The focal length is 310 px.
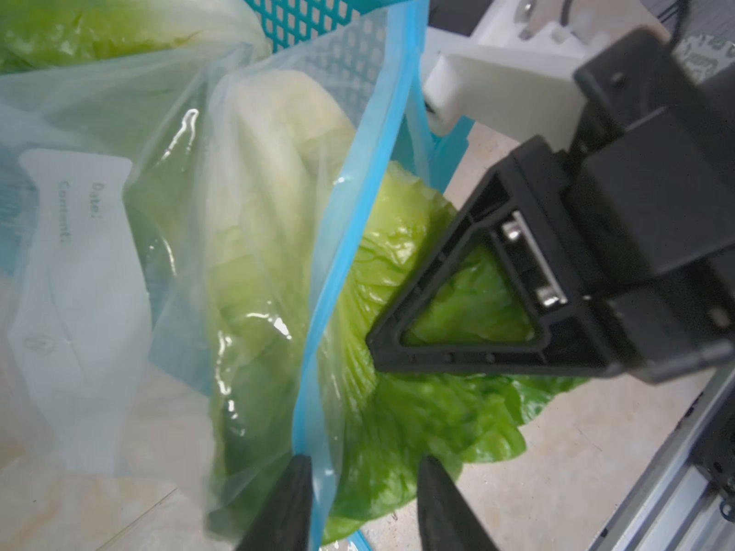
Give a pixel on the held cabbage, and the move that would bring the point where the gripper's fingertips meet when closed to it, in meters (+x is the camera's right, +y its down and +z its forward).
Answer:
[400, 410], offset (0.015, -0.009, 0.019)

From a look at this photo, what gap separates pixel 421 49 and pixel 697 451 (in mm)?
416

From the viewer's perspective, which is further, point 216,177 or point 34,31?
point 34,31

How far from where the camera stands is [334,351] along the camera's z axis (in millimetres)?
110

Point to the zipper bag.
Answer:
(105, 123)

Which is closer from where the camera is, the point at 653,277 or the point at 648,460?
the point at 653,277

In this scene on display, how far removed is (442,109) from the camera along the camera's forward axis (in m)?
0.127

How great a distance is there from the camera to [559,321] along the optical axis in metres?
0.086

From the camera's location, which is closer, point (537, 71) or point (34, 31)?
point (537, 71)

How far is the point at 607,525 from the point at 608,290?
0.328 metres

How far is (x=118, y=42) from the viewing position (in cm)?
17.8

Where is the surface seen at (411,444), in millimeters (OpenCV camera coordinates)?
(15, 55, 106)

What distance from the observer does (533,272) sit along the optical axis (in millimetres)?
93

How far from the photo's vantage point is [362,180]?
0.094 metres

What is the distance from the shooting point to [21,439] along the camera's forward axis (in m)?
0.210

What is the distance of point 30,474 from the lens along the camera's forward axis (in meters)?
0.207

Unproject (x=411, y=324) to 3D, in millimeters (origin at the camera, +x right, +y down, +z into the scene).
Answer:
(17, 18, 117)

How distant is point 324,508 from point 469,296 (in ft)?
0.268
